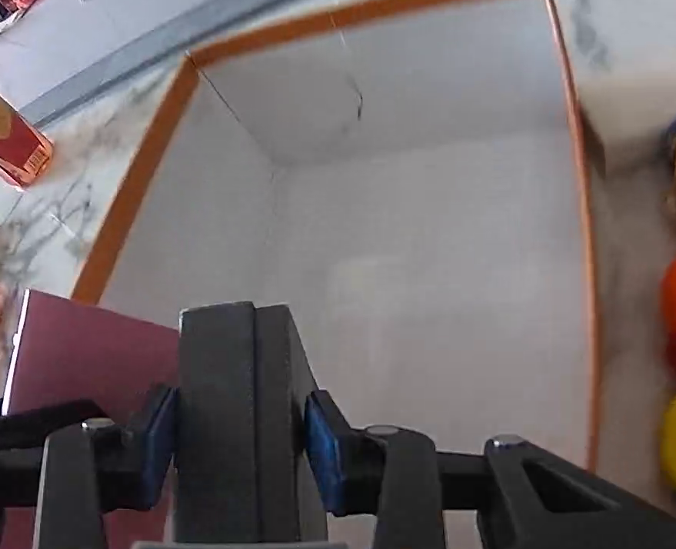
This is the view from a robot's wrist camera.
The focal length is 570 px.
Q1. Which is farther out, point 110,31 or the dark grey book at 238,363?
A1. point 110,31

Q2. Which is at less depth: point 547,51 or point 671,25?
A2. point 547,51

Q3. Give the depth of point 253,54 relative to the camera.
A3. 0.322 m

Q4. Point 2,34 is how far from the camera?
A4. 1.669 m

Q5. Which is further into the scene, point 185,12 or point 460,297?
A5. point 185,12

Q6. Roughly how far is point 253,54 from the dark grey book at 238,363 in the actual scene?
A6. 0.244 m

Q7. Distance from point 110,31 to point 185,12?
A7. 0.277 m

